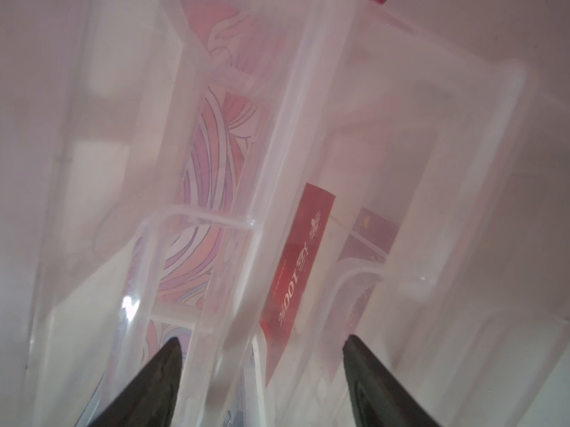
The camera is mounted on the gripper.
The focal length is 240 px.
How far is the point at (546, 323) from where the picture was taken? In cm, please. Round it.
Roughly 12 centimetres.
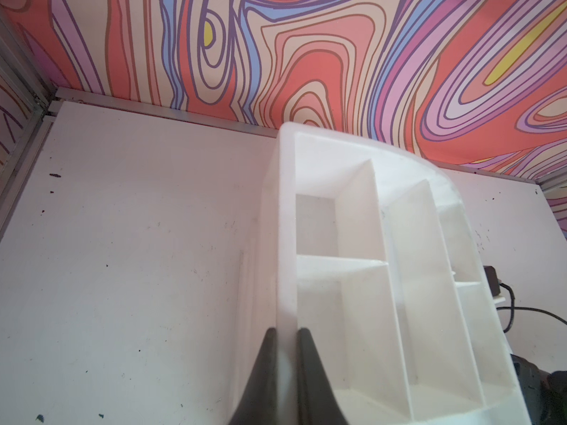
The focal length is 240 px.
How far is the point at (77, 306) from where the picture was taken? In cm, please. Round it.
Roughly 29 centimetres.
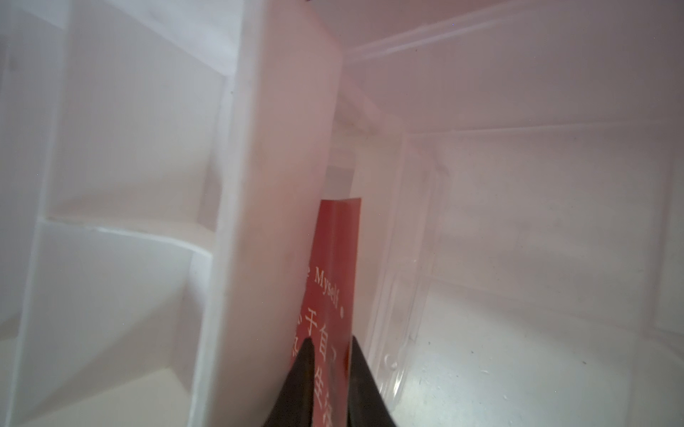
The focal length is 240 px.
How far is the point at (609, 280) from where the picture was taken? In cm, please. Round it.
Roughly 17 centimetres.
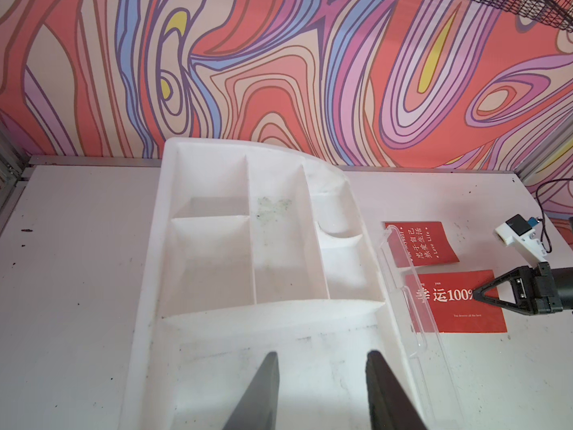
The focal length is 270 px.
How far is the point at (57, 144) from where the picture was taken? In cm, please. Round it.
Roughly 55 centimetres.
